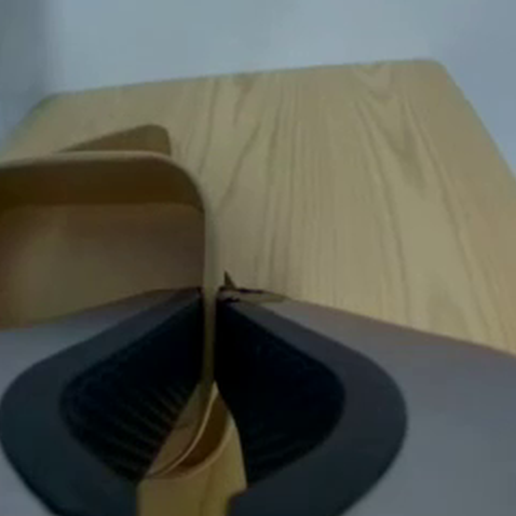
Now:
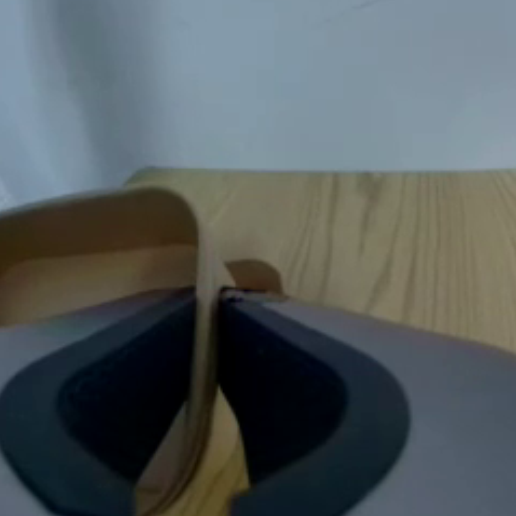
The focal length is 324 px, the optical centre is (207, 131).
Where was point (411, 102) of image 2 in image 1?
[271, 9]
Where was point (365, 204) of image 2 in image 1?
[239, 93]
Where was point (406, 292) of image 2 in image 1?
[271, 144]
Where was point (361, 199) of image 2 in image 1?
[236, 96]
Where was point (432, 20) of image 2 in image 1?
out of view
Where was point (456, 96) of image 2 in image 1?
[306, 2]
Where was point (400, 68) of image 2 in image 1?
out of view
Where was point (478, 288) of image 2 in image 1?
[328, 136]
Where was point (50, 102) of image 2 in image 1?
out of view
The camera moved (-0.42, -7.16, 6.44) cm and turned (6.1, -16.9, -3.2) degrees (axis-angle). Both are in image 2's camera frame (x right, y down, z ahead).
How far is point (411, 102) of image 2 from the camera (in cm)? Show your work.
Match in image 1: (271, 9)
Lens distortion: too large to triangulate
Depth by eye ≈ 27.6 cm
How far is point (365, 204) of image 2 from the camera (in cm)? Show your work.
Match in image 1: (239, 93)
Lens distortion: too large to triangulate
Depth by eye ≈ 30.0 cm
